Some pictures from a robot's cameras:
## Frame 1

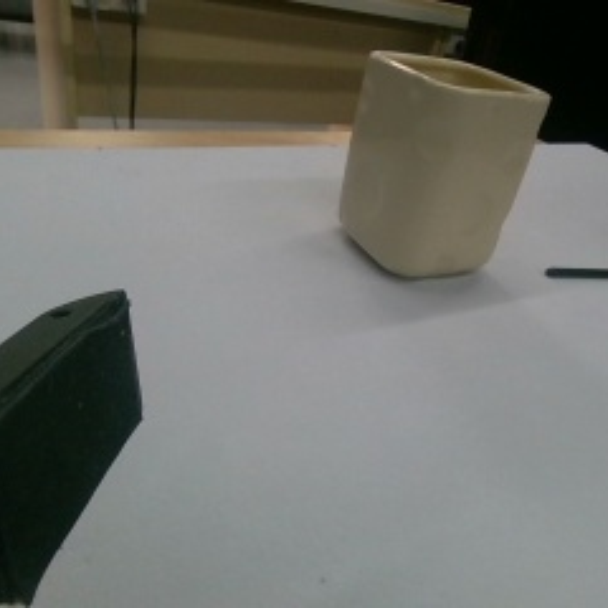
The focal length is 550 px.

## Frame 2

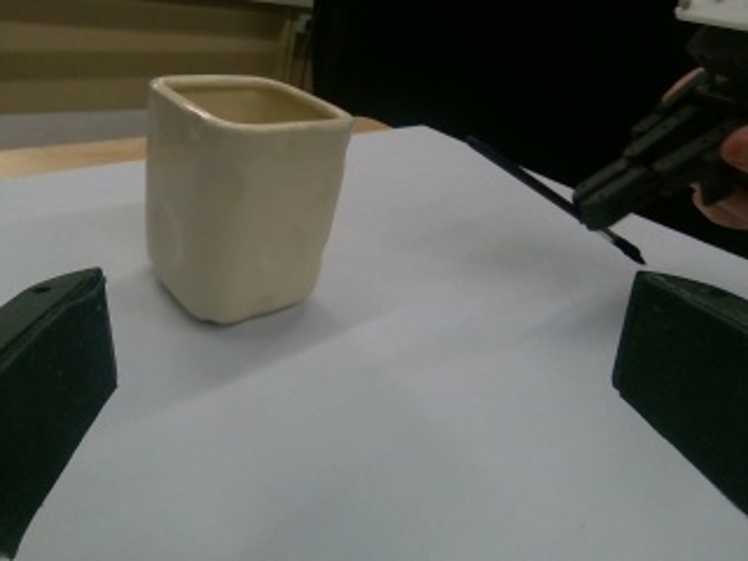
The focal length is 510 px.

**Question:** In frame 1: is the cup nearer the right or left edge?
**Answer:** right

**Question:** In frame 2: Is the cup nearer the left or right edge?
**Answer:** left

